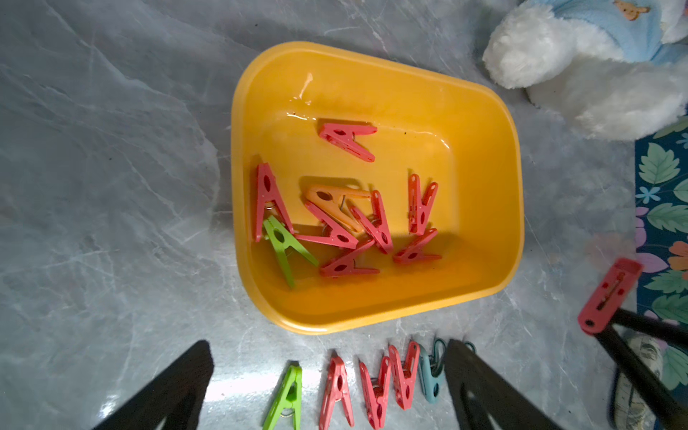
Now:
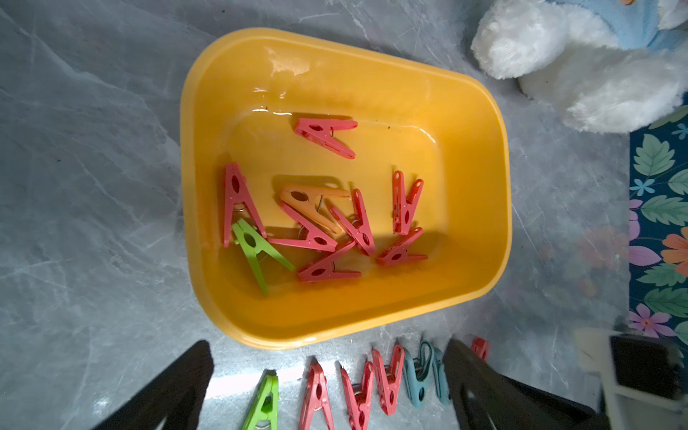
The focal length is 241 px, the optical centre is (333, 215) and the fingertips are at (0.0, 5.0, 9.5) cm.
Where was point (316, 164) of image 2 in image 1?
[338, 167]
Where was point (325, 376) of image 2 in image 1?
[345, 368]
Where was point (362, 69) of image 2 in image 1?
[385, 79]
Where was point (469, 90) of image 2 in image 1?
[482, 98]
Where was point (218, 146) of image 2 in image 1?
[252, 147]
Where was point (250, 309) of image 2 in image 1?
[283, 298]
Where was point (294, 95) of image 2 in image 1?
[320, 102]
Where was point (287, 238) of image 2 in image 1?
[312, 235]
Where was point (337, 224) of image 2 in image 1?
[358, 223]
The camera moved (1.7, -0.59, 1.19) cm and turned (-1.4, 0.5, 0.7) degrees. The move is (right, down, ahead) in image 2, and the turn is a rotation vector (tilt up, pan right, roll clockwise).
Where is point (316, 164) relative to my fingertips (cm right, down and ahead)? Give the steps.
Match in image 1: (338, 167)
Lens distortion: small
Corrected for the turn = (338, 167) rotated by (1.4, -0.5, -0.7) degrees = (335, 161)
Shift in x = 335 - 316 = 19 px
Pixels from centre = 335 - 333 = 2 px
Depth = (focal length * move right - pixels from centre * move ahead) / shift = (241 * 1.7 - 2 * 1.19) / 19 = (409.7 - 2.38) / 19 = 407.32 / 19 = 21.4 cm
Right of the camera ~ -1.5 cm
Down from the camera ~ -4.3 cm
From the fingertips = (right, down, depth) - fingertips = (-1.5, -4.3, 21.4) - (0.0, 5.0, 9.5) = (-1.5, -9.3, 11.9) cm
Between the fingers? no
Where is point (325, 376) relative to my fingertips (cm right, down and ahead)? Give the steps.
Match in image 1: (345, 368)
Lens distortion: small
Corrected for the turn = (345, 368) rotated by (1.4, -0.5, -0.7) degrees = (345, 360)
Shift in x = 345 - 325 = 20 px
Pixels from centre = 345 - 333 = 12 px
Depth = (focal length * move right - pixels from centre * move ahead) / shift = (241 * 1.7 - 12 * 1.19) / 20 = (409.7 - 14.28) / 20 = 395.42 / 20 = 19.8 cm
Right of the camera ~ -0.7 cm
Down from the camera ~ 12.4 cm
From the fingertips = (right, down, depth) - fingertips = (-0.7, 12.4, 19.8) - (0.0, 5.0, 9.5) = (-0.7, 7.4, 10.3) cm
Between the fingers? no
